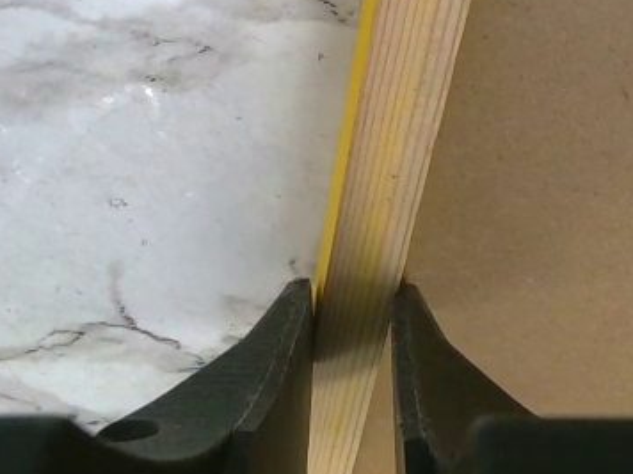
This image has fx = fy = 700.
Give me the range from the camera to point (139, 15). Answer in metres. 0.128
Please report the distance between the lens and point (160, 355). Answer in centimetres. 17.4
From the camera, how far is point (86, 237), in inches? 6.1
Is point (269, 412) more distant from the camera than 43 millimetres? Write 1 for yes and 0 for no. 1
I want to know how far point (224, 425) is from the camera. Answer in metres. 0.077
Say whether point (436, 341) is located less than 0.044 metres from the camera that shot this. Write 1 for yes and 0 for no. 0
